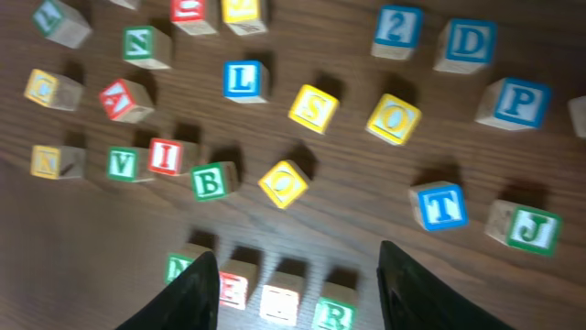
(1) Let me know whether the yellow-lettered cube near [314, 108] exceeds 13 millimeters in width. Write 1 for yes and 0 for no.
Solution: 1
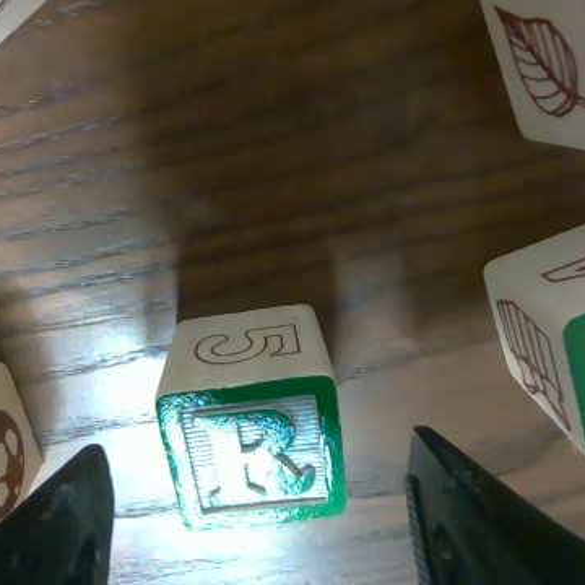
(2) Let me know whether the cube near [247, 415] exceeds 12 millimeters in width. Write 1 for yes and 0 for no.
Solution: 1
